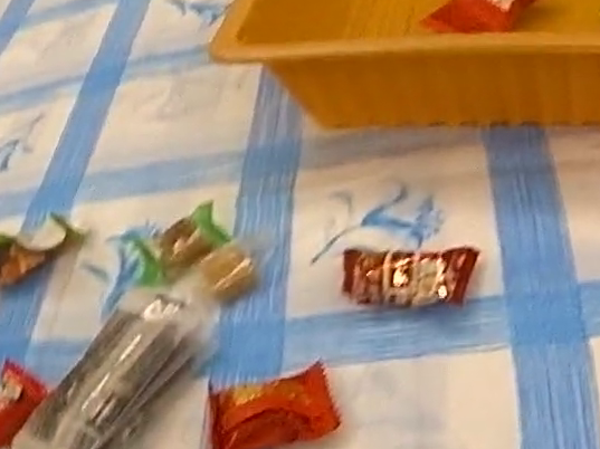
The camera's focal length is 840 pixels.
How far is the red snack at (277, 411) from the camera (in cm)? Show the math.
Actual size: about 4.5 cm
Opposite edges: (211, 429), (331, 397)
Size in the image = sqrt((331 - 211)^2 + (429 - 397)^2) = 124 px
Distance from the camera = focal length * actual size / size in the image = 840 * 4.5 / 124 = 30.5 cm
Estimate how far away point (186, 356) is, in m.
0.332
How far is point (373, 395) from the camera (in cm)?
30.5
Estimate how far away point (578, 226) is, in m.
0.323
